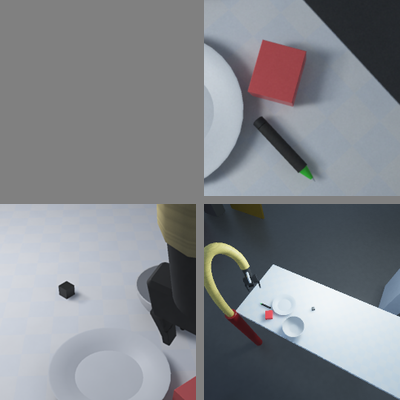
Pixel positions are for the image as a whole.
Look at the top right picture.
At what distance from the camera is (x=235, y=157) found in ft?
1.020

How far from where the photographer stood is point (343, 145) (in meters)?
0.313

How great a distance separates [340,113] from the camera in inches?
12.64

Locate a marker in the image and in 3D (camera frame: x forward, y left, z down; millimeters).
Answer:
[283,147], at (297, 24, 62)

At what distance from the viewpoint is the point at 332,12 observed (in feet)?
4.284

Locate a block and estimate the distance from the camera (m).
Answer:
(277, 73), 0.300 m

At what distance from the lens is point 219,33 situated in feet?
1.122

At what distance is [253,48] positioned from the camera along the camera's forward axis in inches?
13.30

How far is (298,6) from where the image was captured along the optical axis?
349 mm

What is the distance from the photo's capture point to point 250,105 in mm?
323
